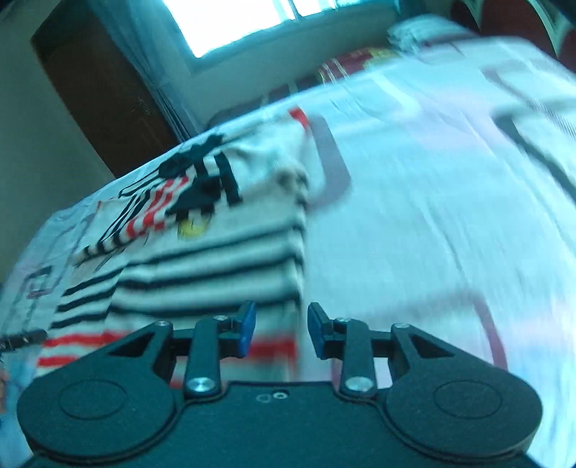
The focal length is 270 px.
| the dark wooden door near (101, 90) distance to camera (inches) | 61 |
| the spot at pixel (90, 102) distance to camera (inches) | 64 |
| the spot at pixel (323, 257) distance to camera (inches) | 9 |
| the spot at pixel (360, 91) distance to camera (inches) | 16 |
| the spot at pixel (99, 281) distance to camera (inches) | 13 |
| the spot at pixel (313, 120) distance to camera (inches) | 15 |
